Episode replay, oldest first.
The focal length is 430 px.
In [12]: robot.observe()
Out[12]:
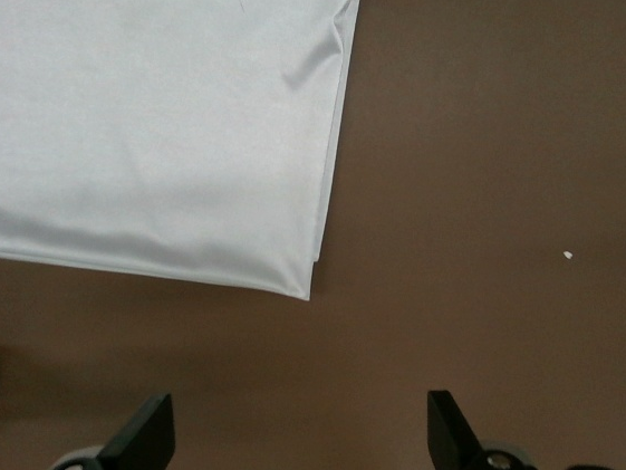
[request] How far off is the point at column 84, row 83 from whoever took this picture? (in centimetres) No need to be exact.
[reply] 44
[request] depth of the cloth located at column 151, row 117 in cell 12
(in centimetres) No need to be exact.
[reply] 45
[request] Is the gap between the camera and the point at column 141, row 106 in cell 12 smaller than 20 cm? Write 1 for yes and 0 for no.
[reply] 0
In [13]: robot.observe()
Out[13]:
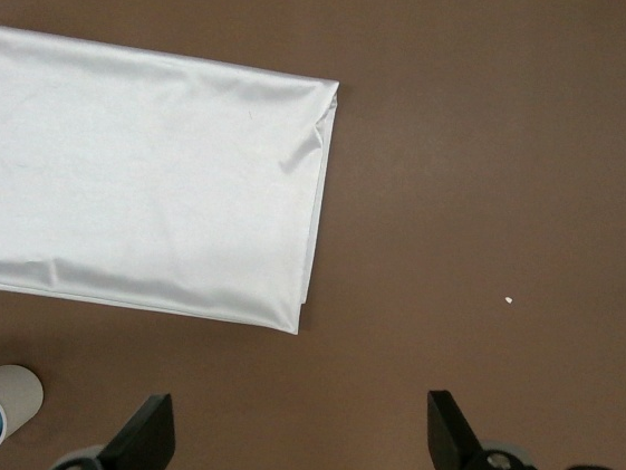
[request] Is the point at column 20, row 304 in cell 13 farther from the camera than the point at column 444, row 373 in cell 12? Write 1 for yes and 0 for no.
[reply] 1
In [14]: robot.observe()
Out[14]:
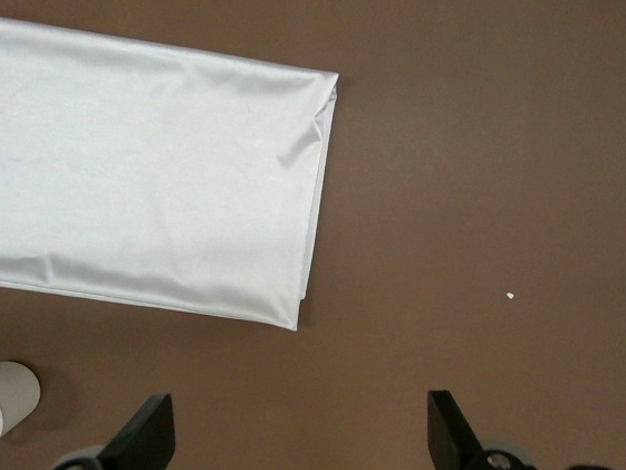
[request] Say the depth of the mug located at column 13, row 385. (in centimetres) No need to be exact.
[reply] 58
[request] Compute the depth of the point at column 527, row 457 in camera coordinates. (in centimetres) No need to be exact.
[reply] 63
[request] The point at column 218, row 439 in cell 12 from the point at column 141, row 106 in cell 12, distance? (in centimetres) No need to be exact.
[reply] 40
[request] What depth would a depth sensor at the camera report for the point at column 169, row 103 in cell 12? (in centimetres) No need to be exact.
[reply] 45
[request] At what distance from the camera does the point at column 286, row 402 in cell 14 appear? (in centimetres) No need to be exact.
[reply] 62
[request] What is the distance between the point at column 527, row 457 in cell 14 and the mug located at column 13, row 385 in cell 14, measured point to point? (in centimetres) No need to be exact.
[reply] 73
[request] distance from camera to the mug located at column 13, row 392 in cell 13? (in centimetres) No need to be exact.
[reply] 58
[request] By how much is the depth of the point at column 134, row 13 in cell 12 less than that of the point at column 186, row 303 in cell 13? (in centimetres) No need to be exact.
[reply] 18
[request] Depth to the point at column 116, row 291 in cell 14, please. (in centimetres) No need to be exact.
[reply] 60
